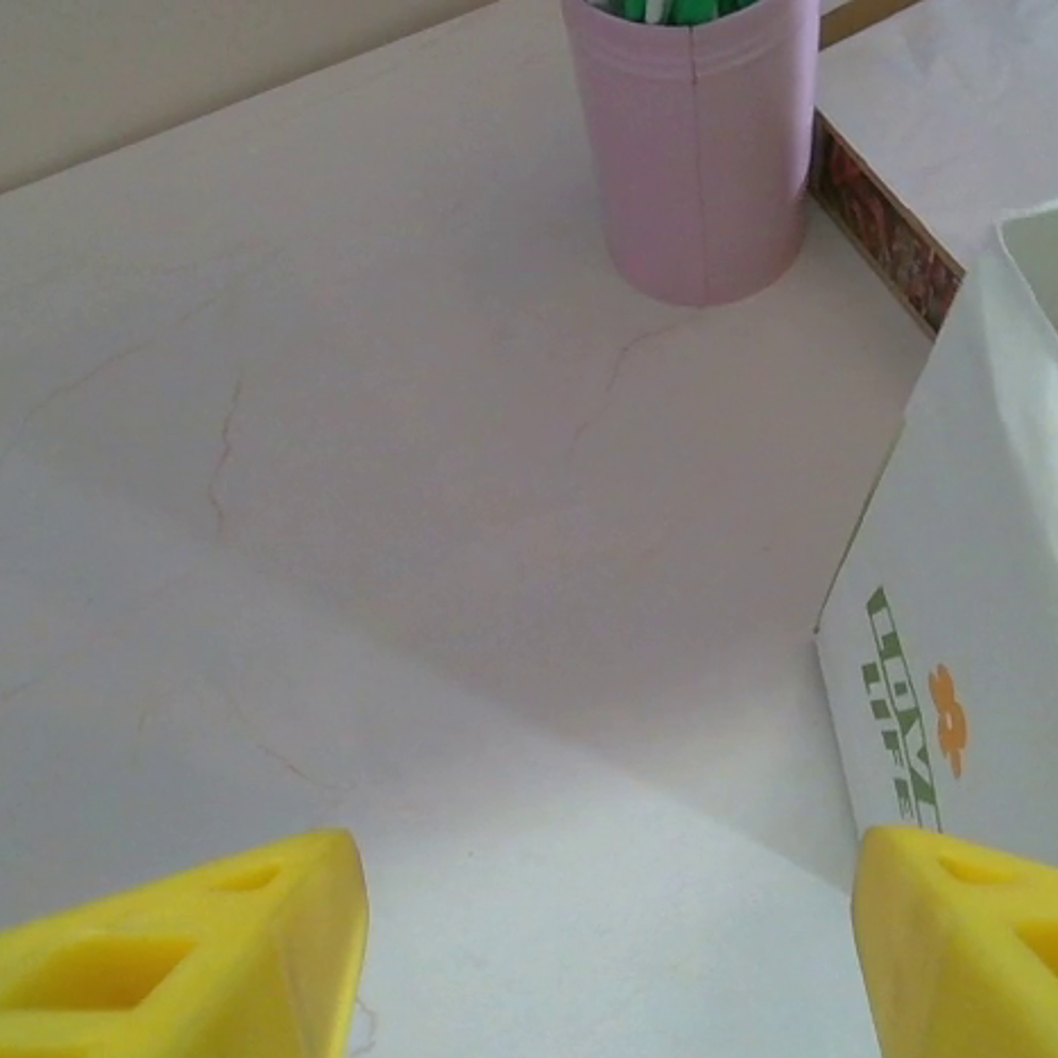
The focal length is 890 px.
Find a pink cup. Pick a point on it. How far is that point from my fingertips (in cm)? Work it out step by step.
Where the fingertips would meet: pixel (607, 874), depth ≈ 9.4 cm
Pink cup: pixel (698, 112), depth ≈ 34.6 cm
Forward = object depth - fingertip depth = 34.6 - 9.4 = 25.2 cm
Right of the fingertips ≈ 4.0 cm
Down from the fingertips ≈ -20.3 cm
Distance = √(forward² + right² + down²) = √(25.2² + 4.0² + (-20.3)²) = 32.6 cm
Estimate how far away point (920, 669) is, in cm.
21.9
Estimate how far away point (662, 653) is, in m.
0.382
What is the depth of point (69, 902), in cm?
37.7
